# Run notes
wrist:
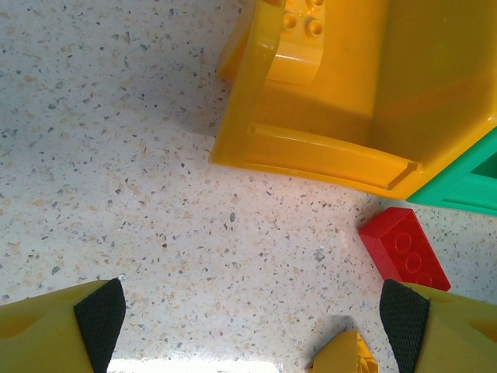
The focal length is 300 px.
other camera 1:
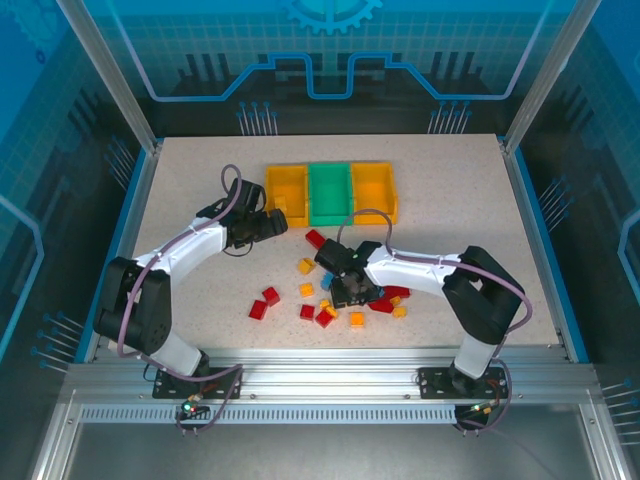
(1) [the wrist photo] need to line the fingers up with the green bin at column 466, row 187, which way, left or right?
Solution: right
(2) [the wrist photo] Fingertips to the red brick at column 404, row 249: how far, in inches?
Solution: 5.4
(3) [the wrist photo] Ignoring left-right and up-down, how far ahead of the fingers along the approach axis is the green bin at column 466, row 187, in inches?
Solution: 3.5
